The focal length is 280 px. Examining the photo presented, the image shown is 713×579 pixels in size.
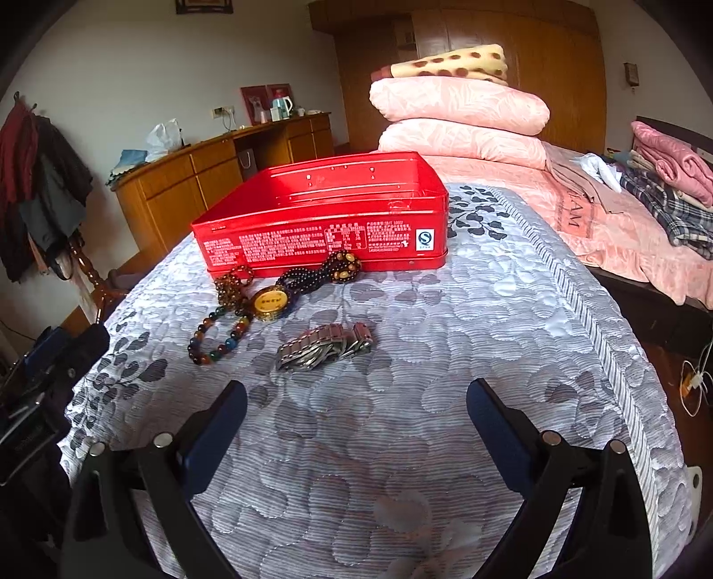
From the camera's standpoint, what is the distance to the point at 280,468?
0.12 m

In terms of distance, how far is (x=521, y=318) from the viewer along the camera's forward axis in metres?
0.18

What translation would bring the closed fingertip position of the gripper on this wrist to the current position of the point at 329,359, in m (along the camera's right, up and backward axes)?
(-0.019, 0.000, -0.046)

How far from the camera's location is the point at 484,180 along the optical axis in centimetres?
67.3

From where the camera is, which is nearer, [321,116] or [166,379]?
[166,379]

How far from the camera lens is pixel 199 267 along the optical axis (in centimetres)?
30.5

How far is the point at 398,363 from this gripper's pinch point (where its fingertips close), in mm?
44

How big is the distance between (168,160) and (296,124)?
4.376 feet

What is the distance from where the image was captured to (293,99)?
2.47 metres

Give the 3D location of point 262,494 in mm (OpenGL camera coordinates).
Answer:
(-48, -96, -108)

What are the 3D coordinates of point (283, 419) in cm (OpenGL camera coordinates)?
(-4.2, -6.6, -14.3)

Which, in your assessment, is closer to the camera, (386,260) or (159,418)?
(159,418)

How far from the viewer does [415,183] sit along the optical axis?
394 millimetres

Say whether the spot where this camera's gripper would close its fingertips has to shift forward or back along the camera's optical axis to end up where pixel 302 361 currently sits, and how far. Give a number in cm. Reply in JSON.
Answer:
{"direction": "forward", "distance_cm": 3.9}

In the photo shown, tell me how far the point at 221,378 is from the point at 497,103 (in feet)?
3.35

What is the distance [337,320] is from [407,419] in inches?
3.67

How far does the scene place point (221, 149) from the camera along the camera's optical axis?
146.3 centimetres

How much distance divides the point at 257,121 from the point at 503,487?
298.2 cm

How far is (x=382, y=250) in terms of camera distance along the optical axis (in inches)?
9.10

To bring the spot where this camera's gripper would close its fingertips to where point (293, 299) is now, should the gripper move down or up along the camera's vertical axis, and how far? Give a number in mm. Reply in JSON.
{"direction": "up", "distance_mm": 40}

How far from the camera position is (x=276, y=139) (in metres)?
2.01

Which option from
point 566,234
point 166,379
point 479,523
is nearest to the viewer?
point 479,523

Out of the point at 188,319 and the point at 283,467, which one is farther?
the point at 188,319

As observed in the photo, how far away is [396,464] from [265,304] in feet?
0.51

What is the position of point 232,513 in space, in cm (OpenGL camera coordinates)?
(-6.3, -10.6, -9.7)

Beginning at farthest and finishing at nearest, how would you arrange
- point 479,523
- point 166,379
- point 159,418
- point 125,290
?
point 125,290 > point 166,379 > point 159,418 > point 479,523

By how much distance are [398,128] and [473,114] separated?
290mm
